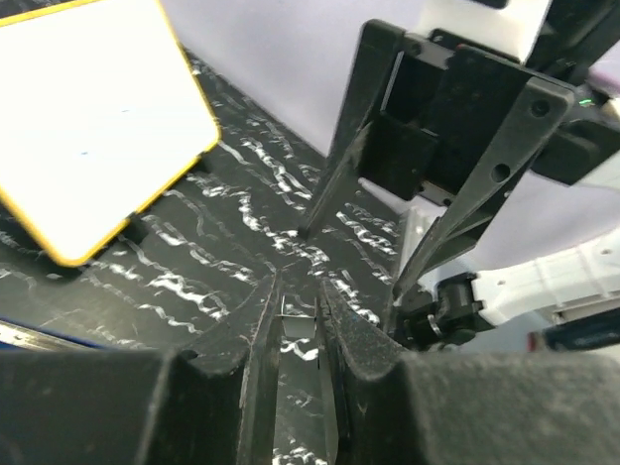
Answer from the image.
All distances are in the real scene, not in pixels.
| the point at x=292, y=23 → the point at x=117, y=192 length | 16.5 inches |
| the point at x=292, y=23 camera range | 25.4 inches |
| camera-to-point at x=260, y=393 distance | 2.8 inches |
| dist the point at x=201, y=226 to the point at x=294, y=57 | 14.3 inches |
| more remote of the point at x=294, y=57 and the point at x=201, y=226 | The point at x=294, y=57 |
